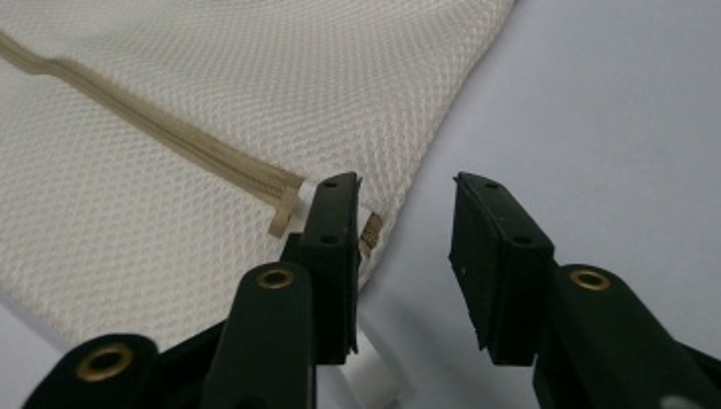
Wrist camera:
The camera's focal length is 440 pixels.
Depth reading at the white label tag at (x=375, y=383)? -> 11.8 cm
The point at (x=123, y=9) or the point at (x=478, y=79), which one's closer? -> The point at (x=478, y=79)
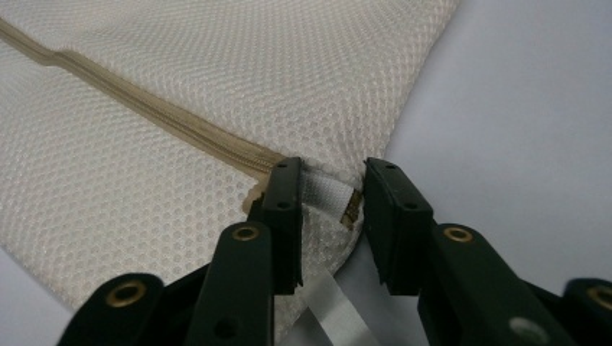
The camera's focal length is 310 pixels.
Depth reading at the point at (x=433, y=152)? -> 13.8 cm
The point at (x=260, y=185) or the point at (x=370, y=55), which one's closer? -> The point at (x=260, y=185)
